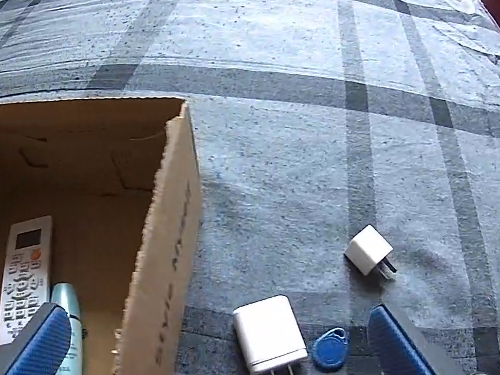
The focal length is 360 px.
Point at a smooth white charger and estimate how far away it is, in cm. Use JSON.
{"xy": [267, 342], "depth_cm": 23.7}
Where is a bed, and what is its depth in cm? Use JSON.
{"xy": [345, 86], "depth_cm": 41.1}
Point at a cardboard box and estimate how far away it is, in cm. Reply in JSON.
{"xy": [163, 264], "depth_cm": 20.1}
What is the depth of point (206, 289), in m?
0.281
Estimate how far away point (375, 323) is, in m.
0.105
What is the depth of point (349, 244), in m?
0.285
